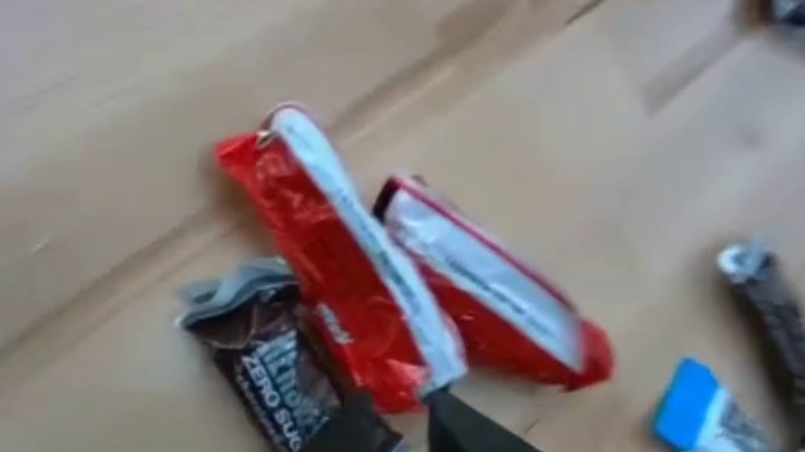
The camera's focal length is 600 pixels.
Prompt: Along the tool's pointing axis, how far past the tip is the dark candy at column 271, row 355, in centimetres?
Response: The dark candy at column 271, row 355: 3.7cm.

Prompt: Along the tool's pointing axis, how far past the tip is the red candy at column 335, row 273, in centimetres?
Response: The red candy at column 335, row 273: 4.6cm.

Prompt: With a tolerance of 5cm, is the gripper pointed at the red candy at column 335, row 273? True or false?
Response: True

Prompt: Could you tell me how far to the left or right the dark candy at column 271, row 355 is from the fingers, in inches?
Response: Close to 1.1in left.

